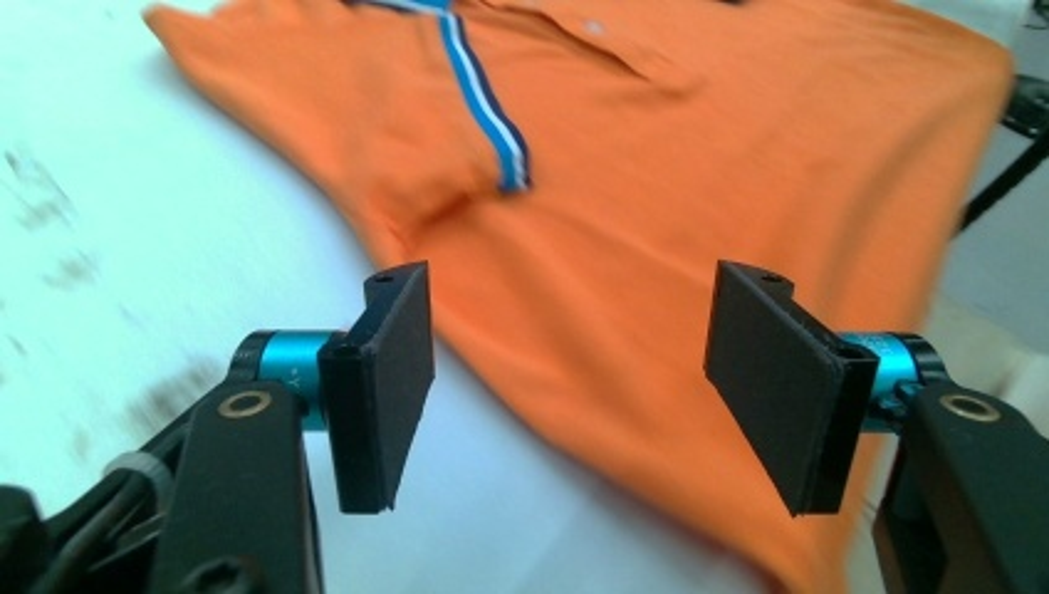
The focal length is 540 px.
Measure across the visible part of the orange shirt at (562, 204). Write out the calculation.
Real span ≈ 34.6 cm
Edge pixels: (193, 82), (916, 321)
Span in the image = sqrt((916 - 193)^2 + (321 - 82)^2) = 761 px
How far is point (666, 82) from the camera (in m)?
0.30
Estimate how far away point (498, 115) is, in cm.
26.1
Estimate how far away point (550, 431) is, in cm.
17.0
